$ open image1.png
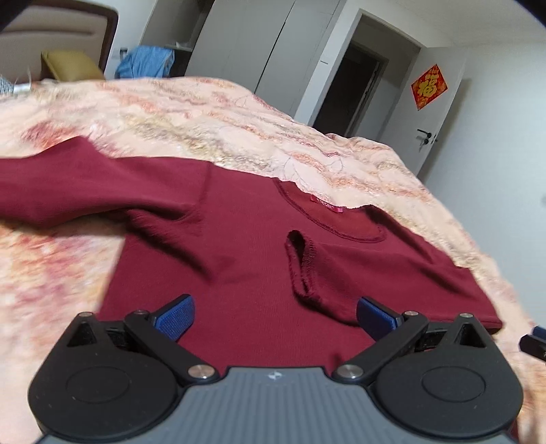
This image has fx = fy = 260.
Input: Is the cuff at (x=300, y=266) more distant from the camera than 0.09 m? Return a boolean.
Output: true
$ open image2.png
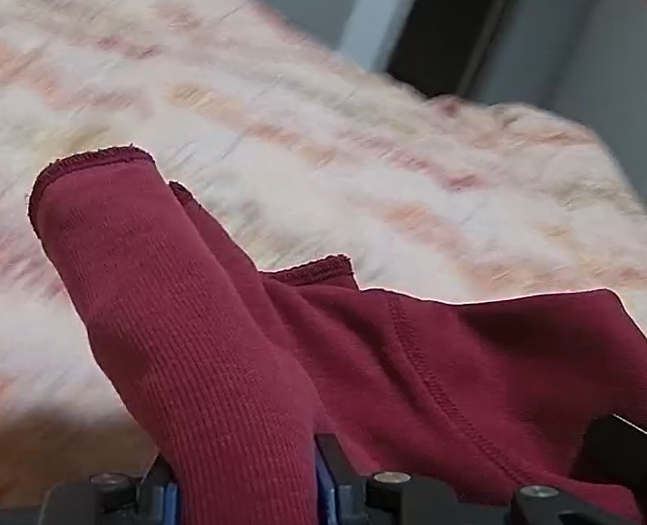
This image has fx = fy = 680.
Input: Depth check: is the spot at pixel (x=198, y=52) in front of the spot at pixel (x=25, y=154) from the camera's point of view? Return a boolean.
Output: false
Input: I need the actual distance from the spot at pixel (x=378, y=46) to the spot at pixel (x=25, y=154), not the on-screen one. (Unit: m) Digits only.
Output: 2.41
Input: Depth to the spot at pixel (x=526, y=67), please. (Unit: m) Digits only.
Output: 3.89
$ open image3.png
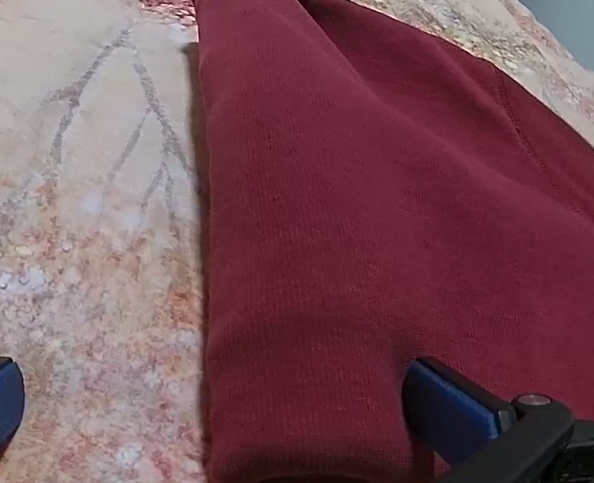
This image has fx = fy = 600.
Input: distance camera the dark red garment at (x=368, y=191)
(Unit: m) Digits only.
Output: 0.16
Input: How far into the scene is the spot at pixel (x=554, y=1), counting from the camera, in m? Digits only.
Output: 2.08
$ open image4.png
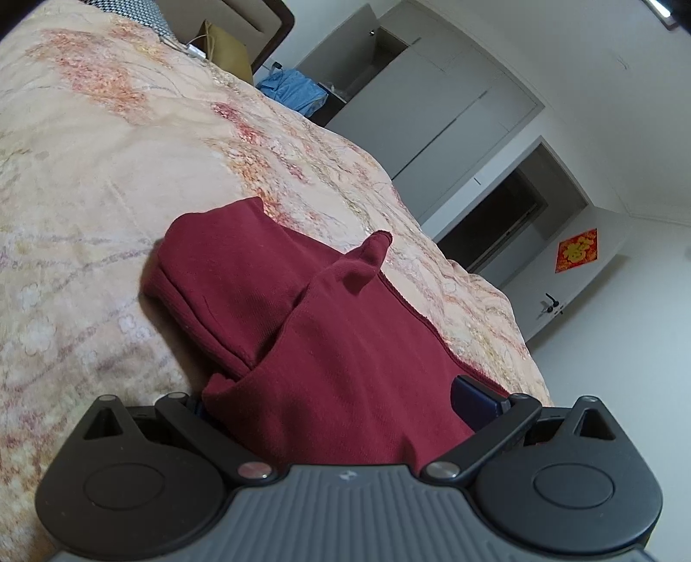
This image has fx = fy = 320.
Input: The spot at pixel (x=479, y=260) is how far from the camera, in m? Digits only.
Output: 4.17
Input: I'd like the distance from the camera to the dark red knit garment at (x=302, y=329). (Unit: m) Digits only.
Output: 0.14
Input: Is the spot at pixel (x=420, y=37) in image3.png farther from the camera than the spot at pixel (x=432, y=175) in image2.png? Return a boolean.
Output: false
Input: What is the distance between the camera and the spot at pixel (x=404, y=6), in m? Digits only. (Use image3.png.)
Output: 0.55
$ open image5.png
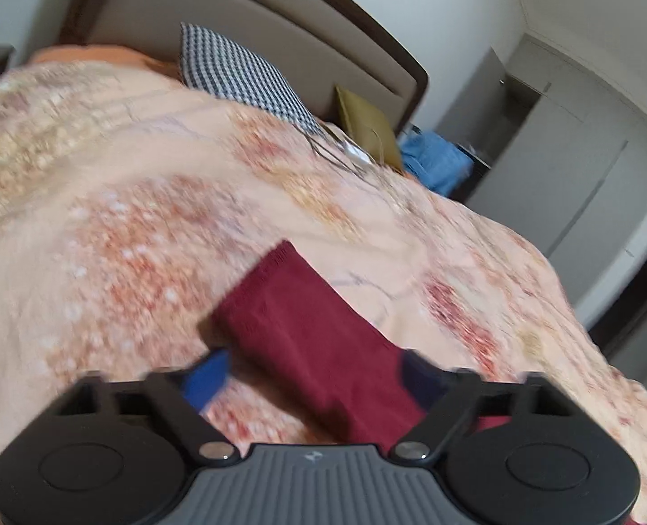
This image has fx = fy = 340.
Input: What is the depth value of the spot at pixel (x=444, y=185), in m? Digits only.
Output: 2.27
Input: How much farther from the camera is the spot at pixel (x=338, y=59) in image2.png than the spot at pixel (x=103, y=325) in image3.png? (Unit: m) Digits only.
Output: 1.37
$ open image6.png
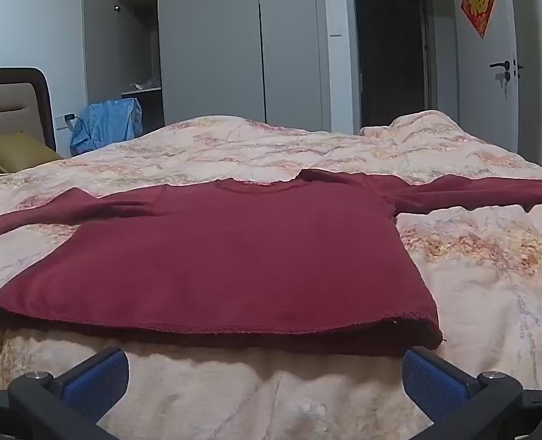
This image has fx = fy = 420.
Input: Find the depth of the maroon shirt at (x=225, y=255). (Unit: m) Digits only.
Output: 0.40
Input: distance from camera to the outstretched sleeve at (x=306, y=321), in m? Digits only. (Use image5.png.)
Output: 0.15
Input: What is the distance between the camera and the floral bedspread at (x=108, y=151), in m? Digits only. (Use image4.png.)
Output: 0.14
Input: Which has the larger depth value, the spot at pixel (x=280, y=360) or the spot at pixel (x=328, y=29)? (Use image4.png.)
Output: spot at pixel (x=328, y=29)
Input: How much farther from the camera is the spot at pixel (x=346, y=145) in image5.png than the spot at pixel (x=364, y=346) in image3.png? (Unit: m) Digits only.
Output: 0.46
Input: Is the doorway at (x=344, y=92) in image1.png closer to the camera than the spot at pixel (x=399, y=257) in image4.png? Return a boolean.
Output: false
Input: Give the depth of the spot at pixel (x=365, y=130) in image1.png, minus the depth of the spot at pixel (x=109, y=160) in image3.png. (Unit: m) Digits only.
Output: 3.36
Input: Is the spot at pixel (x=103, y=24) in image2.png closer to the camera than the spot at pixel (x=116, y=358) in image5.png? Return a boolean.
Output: false
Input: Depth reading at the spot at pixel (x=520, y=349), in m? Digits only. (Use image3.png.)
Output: 0.16
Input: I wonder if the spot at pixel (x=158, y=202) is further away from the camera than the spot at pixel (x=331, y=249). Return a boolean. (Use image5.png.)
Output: false
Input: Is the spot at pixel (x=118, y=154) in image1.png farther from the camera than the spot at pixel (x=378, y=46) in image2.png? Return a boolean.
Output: false
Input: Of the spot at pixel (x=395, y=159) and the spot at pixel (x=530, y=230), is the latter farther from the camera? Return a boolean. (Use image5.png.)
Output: true
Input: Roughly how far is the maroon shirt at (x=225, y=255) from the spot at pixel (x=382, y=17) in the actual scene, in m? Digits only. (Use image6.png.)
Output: 4.51
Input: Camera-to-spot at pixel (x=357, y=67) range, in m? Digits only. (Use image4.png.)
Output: 2.80
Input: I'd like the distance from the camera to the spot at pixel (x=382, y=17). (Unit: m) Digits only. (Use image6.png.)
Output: 4.12
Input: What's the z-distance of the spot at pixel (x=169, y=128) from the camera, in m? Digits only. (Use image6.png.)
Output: 1.87
